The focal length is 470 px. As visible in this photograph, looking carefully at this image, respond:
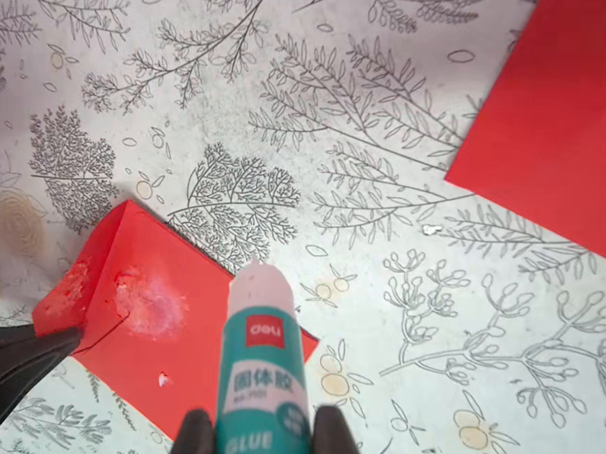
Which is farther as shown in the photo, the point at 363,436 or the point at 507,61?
the point at 363,436

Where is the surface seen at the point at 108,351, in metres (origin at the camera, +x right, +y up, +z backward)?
(-0.115, -0.067, -0.272)

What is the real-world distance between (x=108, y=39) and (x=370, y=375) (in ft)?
0.60

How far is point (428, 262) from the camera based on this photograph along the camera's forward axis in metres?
0.19

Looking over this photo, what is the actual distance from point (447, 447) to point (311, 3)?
7.11 inches

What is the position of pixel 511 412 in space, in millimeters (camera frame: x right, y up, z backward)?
(80, -66, -201)

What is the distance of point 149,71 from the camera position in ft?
0.65

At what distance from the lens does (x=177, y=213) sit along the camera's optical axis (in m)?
0.22

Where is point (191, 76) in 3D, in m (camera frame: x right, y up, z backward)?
(-0.049, 0.061, -0.194)

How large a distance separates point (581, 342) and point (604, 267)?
2.8cm

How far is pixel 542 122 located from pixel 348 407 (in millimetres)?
142

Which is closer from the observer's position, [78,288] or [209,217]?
[209,217]

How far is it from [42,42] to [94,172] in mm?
65

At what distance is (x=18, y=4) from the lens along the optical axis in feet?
0.69

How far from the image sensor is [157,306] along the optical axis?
0.809 feet

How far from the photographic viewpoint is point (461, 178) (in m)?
0.17

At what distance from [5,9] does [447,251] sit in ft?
0.76

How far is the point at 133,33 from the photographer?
0.20 meters

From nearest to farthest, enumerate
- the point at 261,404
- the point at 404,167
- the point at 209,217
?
the point at 261,404, the point at 404,167, the point at 209,217

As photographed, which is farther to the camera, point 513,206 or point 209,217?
point 209,217

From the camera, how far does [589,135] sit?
0.15 metres

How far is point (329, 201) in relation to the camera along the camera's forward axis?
0.19 m

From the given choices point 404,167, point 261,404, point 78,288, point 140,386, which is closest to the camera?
point 261,404
